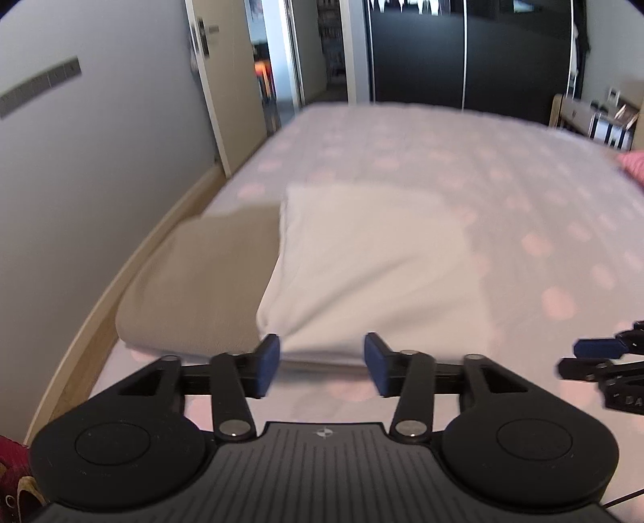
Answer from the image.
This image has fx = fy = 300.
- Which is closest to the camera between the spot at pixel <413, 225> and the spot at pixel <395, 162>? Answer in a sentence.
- The spot at pixel <413, 225> is the nearer one.
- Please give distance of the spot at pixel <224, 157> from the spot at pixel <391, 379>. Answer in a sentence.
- That's roughly 1.85 m.
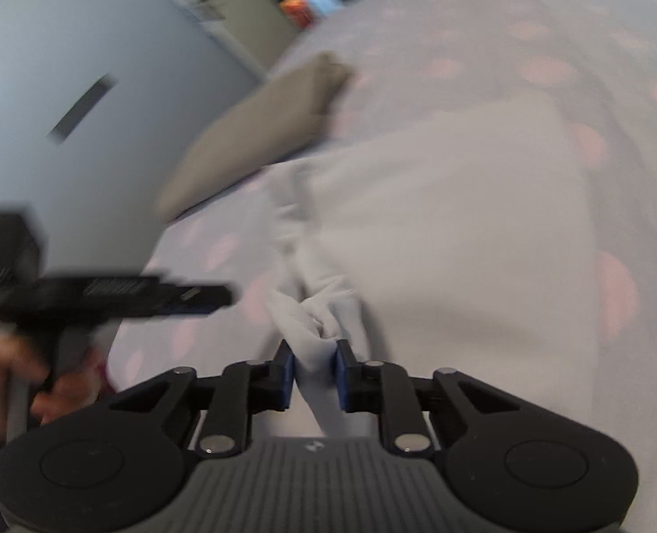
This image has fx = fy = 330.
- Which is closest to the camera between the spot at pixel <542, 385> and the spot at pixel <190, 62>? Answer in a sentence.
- The spot at pixel <542, 385> is the nearer one.
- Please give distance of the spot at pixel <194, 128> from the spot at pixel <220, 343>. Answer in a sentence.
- That's roughly 1.58 m.
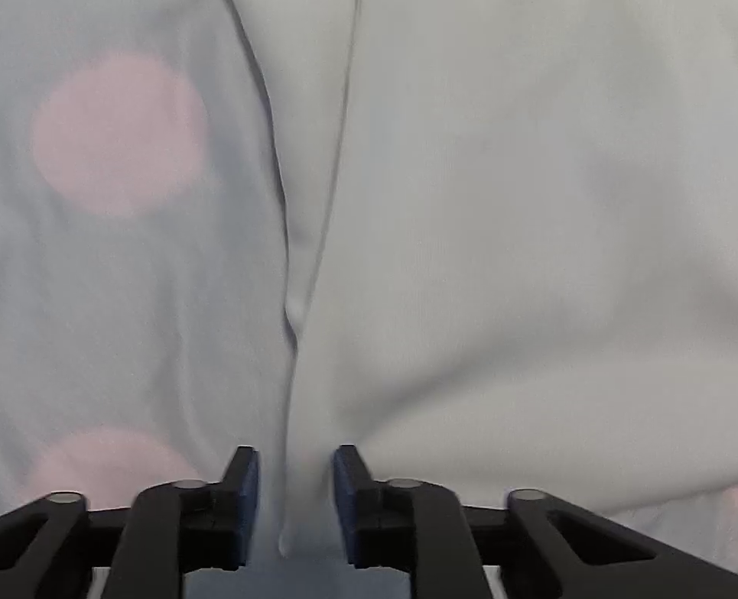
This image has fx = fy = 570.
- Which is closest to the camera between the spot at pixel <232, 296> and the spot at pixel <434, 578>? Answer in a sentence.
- The spot at pixel <434, 578> is the nearer one.
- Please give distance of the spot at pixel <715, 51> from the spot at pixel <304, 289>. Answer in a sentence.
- That's roughly 0.31 m.
